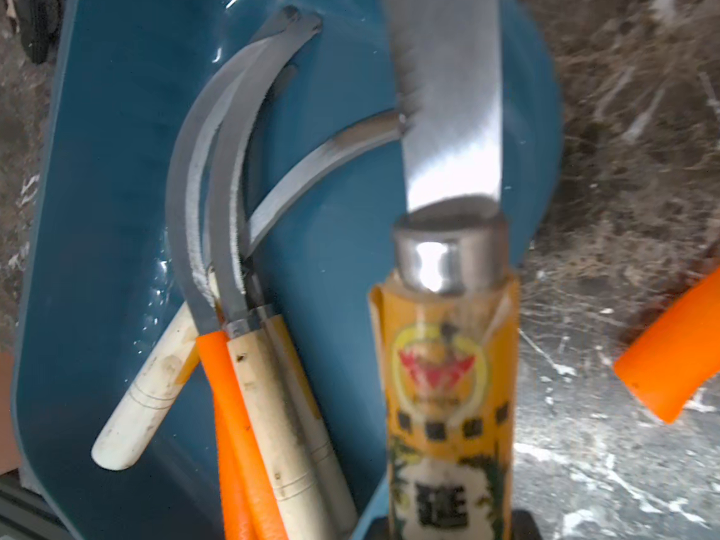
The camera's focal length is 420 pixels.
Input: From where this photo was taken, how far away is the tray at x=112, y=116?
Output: Roughly 10.7 inches.
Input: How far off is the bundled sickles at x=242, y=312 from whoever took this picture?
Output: Roughly 9.8 inches.
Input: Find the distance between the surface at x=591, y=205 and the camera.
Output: Roughly 6.9 inches.
